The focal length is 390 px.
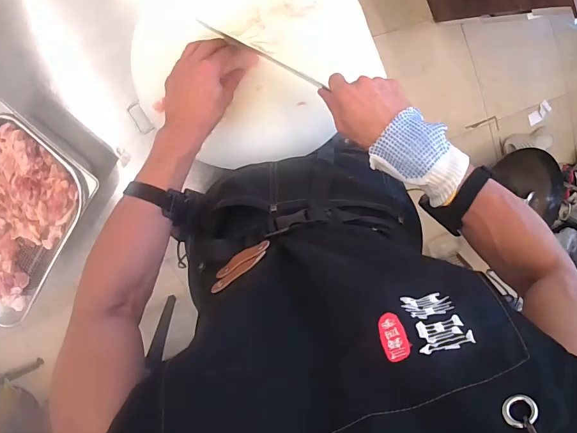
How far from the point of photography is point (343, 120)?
0.470m

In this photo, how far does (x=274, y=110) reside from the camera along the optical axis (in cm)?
59.7

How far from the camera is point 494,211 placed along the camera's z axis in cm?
39.7

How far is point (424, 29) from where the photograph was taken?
1.355 metres

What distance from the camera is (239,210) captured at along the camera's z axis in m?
0.478

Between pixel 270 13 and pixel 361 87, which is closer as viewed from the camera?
pixel 361 87

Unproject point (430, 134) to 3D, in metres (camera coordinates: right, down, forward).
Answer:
(0.162, -0.096, 0.427)

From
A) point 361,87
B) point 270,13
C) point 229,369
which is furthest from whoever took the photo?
point 270,13

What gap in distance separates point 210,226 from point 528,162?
1512mm

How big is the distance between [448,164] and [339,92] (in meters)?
0.154

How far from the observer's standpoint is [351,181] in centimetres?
49.5

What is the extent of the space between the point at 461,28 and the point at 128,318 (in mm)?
1476

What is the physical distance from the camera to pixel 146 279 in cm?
43.3

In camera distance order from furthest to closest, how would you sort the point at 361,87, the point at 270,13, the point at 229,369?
the point at 270,13, the point at 361,87, the point at 229,369

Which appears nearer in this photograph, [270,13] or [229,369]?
[229,369]

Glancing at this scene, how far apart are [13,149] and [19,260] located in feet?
0.758

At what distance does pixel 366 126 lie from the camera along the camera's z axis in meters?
0.449

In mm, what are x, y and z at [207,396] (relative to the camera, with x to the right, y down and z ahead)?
(-53, 114, 229)

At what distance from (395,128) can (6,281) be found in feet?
2.376

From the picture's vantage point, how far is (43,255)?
648 mm

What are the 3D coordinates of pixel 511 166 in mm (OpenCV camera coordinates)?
(947, -224, 1476)

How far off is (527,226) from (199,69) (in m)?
0.435
